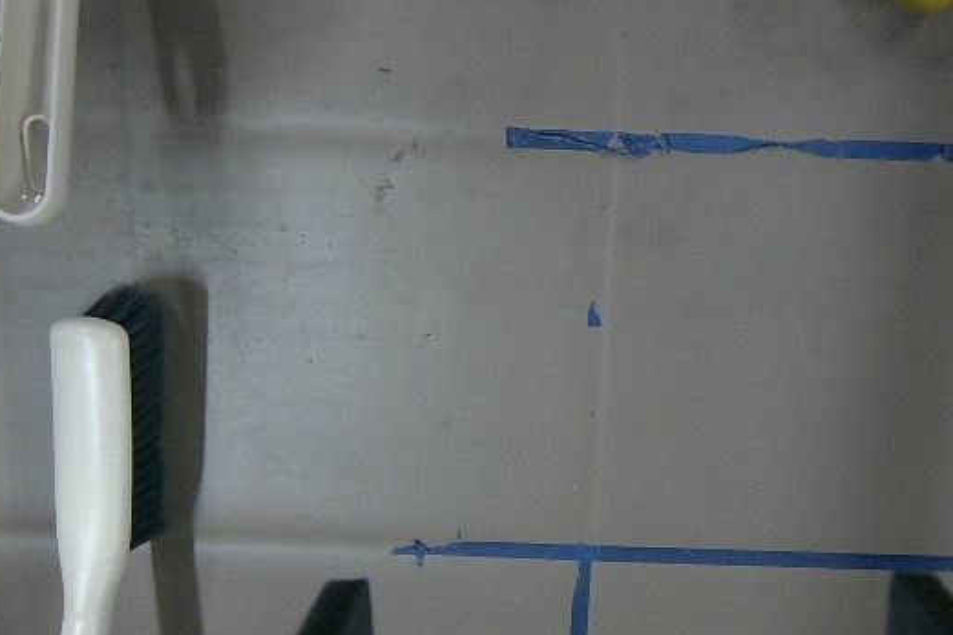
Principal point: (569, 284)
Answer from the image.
Input: Give me the position of the handle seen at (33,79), taking the gripper's closed fingertip point as the reference, in inches along the camera axes (x right, y down, z forward).
Output: -9.6, -5.9, 8.1
